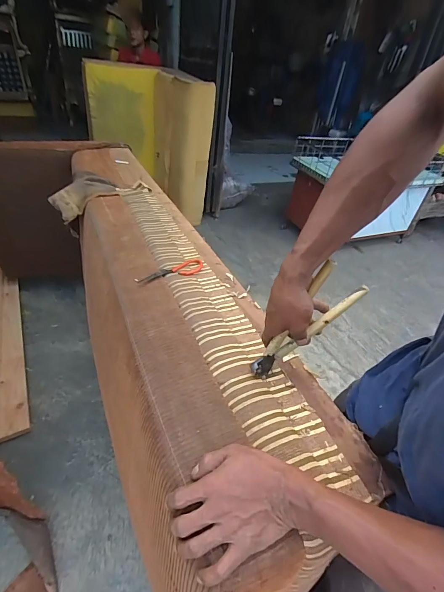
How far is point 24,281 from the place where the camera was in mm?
1764

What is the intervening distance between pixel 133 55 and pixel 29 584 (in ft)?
9.231

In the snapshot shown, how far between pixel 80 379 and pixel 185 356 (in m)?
1.050

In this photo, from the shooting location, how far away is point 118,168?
1.302 m

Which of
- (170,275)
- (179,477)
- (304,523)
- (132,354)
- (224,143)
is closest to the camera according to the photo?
(304,523)

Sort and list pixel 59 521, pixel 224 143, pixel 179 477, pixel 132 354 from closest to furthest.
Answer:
pixel 179 477
pixel 132 354
pixel 59 521
pixel 224 143

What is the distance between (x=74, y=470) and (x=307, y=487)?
1.073m

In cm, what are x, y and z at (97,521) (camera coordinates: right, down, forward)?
(-39.2, 71.1, 104.2)

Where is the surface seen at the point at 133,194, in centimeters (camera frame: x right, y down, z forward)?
(-29.0, -33.6, 108.8)

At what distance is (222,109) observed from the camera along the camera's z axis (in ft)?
7.775

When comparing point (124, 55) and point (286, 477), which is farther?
point (124, 55)

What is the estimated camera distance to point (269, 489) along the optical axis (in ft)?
1.207

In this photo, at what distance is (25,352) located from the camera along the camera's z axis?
4.816 feet

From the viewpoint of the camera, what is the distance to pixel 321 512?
0.330 meters

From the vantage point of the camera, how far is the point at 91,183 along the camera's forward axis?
1.109 metres

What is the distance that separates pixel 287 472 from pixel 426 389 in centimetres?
17.3

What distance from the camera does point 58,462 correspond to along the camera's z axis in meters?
1.153

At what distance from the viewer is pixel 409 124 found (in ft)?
1.105

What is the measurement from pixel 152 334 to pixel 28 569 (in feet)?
2.877

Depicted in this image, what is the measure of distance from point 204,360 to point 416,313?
1987 mm

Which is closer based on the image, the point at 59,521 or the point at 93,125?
the point at 59,521

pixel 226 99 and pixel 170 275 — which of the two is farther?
pixel 226 99

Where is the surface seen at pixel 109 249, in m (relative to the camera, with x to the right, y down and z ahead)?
(-0.280, -0.116, 0.824)
